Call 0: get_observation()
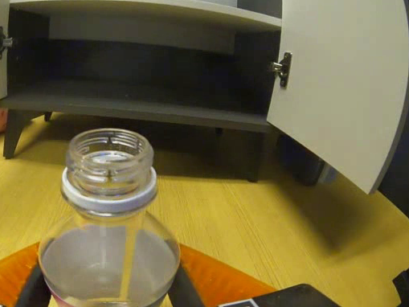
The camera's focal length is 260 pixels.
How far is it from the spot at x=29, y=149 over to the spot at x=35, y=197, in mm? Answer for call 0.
Estimated: 164mm.
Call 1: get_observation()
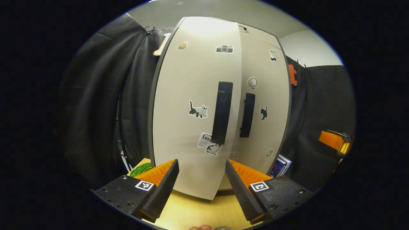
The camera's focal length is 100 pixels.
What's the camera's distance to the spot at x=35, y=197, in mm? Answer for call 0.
The depth is 297mm.
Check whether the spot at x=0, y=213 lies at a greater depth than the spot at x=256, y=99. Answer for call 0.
No
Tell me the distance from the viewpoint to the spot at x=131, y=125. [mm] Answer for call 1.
That's 603mm.
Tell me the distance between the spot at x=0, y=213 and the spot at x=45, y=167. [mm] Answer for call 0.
Estimated: 135mm.
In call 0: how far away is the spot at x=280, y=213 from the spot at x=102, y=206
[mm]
It's about 375mm.
